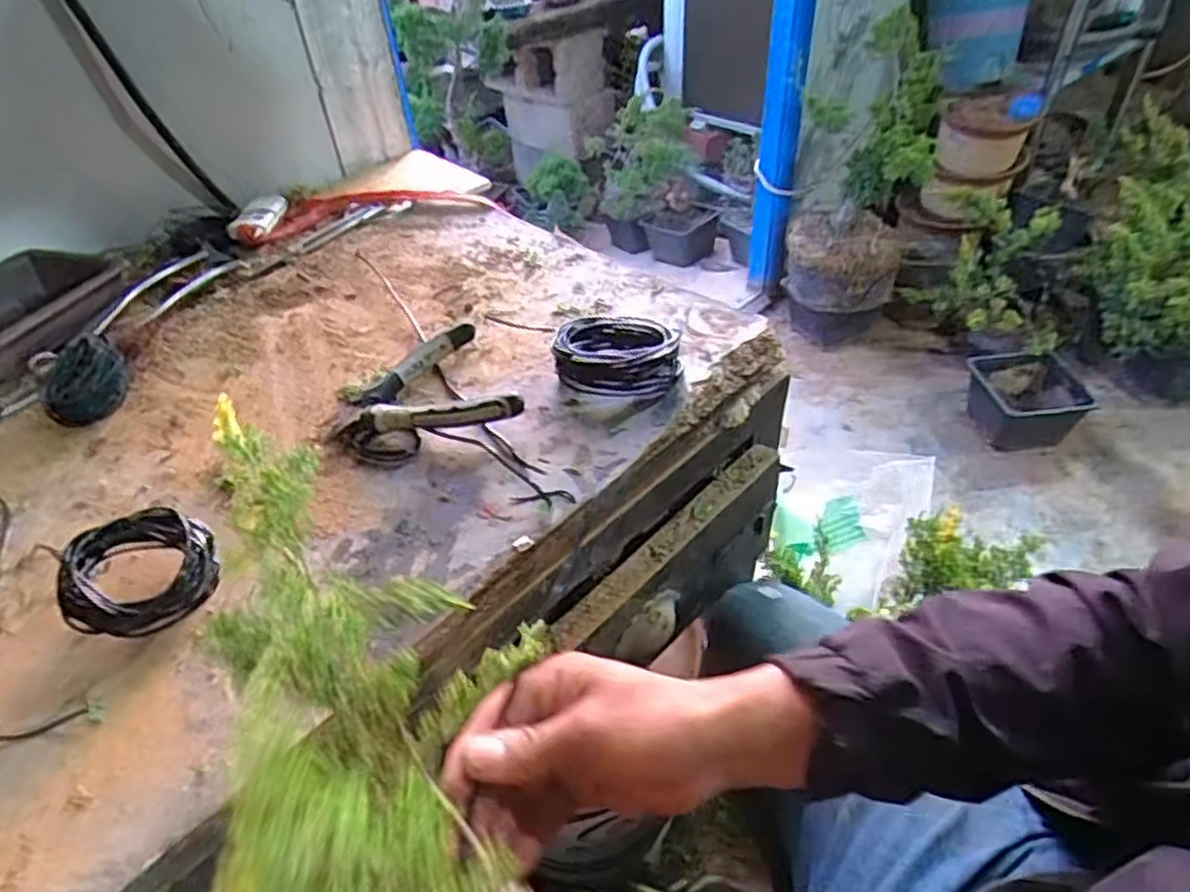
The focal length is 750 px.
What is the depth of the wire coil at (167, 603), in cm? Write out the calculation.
Edge pixels: (57, 572), (220, 572)
True size across the view ~ 9.4 cm
Apparent size = 220 - 57 = 163 px
Distance from the camera = focal length * true size / apparent size = 750 * 9.4 / 163 = 43.3 cm
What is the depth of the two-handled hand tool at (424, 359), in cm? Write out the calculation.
Edge pixels: (331, 437), (525, 406)
True size across the view ~ 14.6 cm
Apparent size = sqrt((525 - 331)**2 + (437 - 406)**2) = 196 px
Distance from the camera = focal length * true size / apparent size = 750 * 14.6 / 196 = 55.9 cm
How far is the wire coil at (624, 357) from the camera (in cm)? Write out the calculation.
Edge pixels: (552, 356), (679, 356)
True size across the view ~ 9.6 cm
Apparent size = 679 - 552 = 127 px
Distance from the camera = focal length * true size / apparent size = 750 * 9.6 / 127 = 56.7 cm
